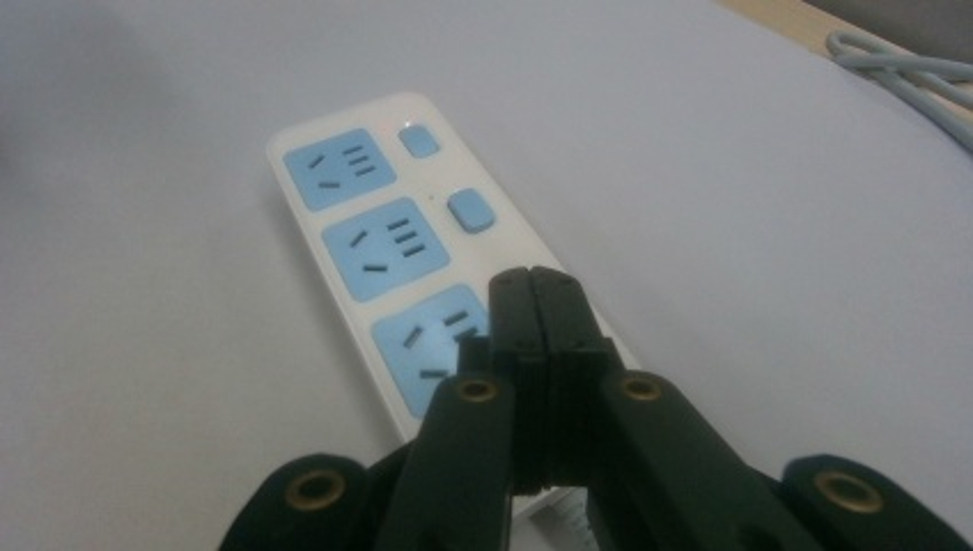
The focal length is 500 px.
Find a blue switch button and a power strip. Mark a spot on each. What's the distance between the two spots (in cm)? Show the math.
Blue switch button: pixel (471, 210), depth ≈ 17.7 cm
Power strip: pixel (414, 226), depth ≈ 17.4 cm
Gap across the image ≈ 2.1 cm
Depth gap = 17.7 - 17.4 = 0.3 cm
Distance = √(gap across the image² + depth gap²) = √(2.1² + 0.3²) = 2.1 cm
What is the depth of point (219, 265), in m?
0.197
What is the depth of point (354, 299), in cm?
15.7
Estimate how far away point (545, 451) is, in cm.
8.2
